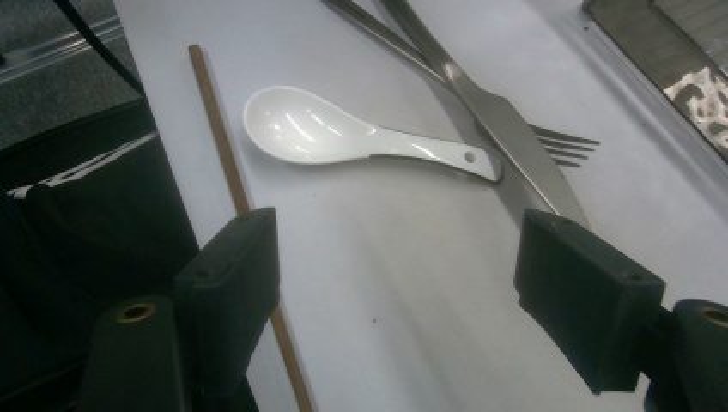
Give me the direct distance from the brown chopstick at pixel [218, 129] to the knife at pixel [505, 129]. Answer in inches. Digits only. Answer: 6.1
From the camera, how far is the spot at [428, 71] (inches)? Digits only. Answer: 8.5
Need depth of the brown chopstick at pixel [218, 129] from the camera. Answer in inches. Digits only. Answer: 8.2
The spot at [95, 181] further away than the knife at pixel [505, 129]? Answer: Yes
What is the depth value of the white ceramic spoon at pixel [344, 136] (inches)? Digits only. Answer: 7.6
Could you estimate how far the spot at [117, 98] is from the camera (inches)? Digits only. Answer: 39.6
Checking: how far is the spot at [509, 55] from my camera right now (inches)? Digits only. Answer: 8.9
